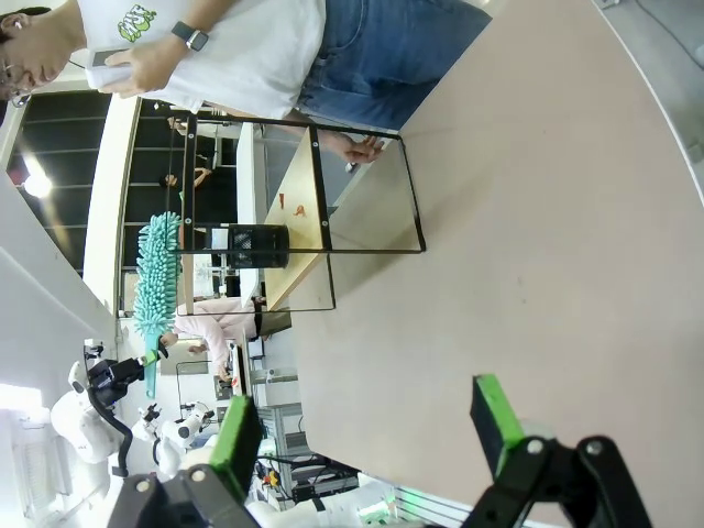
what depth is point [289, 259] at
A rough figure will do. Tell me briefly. Around 26 inches.
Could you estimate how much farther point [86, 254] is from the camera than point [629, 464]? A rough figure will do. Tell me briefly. It's 187 inches deeper.
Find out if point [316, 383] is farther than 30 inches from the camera yes
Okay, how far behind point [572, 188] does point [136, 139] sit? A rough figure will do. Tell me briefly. Roughly 222 inches farther from the camera.
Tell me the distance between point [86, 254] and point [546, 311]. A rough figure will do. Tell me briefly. Roughly 247 inches.
